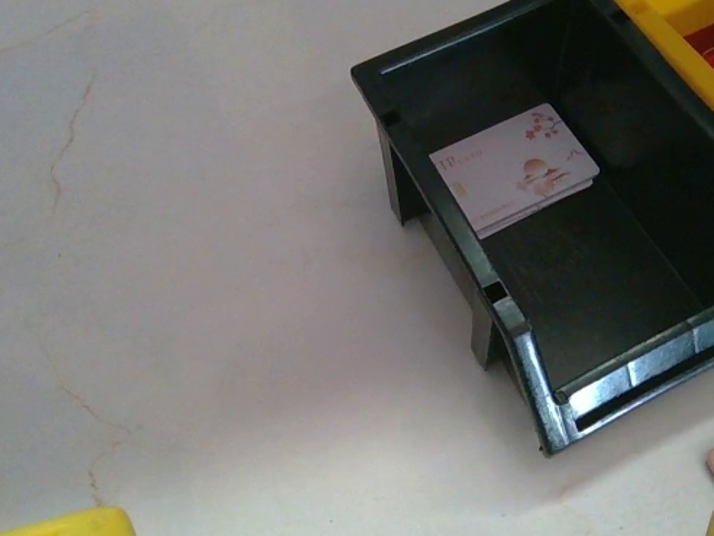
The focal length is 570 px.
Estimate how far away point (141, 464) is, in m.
0.273
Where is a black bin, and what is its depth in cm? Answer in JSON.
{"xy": [651, 275], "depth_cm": 28.3}
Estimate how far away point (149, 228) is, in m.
0.322
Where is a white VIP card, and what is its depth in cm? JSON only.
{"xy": [522, 164], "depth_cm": 30.3}
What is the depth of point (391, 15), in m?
0.366
